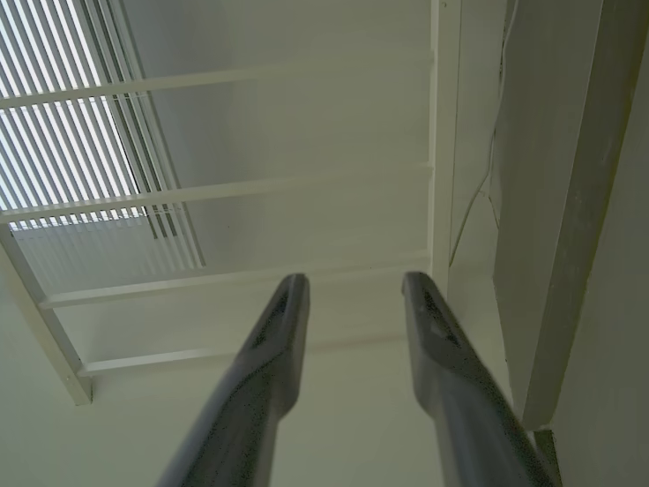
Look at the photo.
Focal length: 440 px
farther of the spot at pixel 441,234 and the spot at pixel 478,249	the spot at pixel 478,249
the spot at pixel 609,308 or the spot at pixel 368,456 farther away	the spot at pixel 368,456
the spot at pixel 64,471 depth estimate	98 centimeters
